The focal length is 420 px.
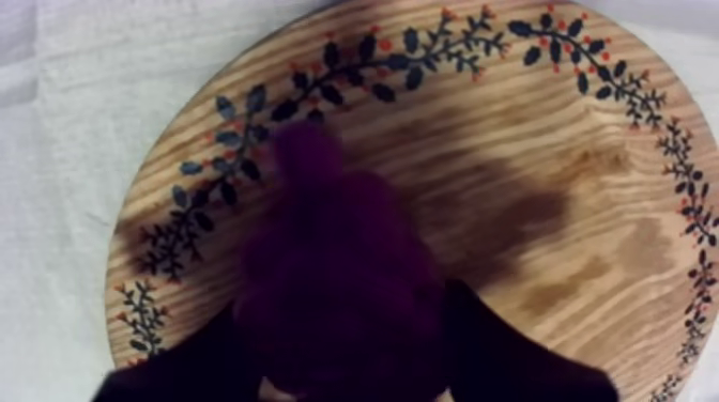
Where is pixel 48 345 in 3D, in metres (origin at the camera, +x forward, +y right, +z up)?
(0.149, -0.158, -0.070)

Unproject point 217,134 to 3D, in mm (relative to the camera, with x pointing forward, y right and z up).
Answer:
(121, -47, 21)

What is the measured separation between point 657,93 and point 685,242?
0.07 meters

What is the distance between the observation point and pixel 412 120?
0.423ft

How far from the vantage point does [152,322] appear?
5.52 inches

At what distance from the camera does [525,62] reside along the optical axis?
4.88 inches

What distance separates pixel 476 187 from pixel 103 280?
14.9 cm

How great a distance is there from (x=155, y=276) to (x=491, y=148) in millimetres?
127

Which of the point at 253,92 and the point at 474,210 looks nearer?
the point at 253,92

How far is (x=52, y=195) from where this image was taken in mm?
128

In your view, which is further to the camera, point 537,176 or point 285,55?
point 537,176

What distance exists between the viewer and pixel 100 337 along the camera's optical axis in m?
0.15

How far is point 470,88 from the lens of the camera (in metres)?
0.13

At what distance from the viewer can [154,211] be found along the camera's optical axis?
12.7 centimetres

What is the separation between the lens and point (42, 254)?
13.5cm

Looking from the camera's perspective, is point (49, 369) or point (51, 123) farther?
point (49, 369)

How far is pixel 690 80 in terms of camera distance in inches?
5.28

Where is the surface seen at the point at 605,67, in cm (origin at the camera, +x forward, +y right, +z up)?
(12.6, 8.3, 4.8)

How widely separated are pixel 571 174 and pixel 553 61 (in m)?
0.04

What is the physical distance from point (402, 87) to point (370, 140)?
0.064ft

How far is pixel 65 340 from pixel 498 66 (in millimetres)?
215
